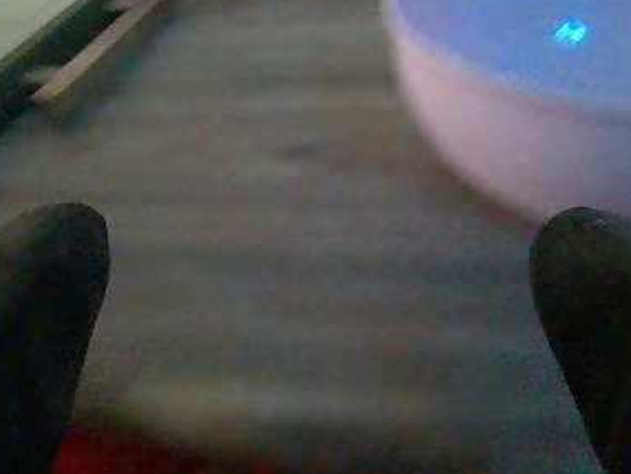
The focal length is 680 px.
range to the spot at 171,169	24.7cm.
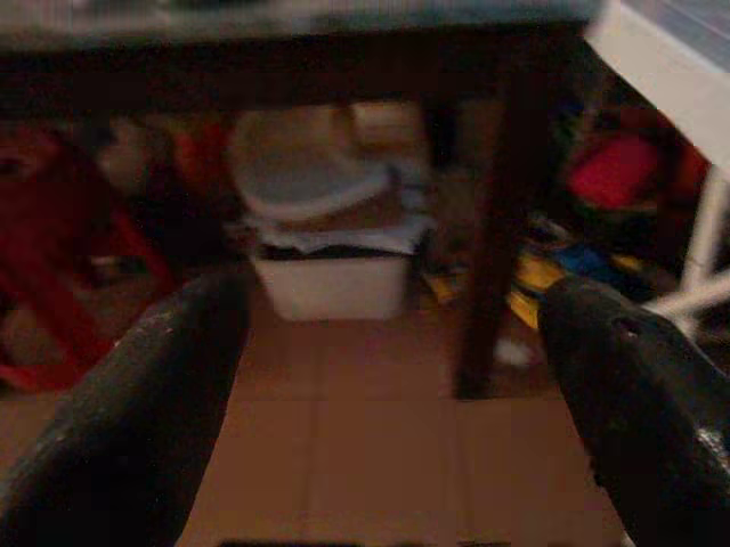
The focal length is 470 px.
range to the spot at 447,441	84.2cm.
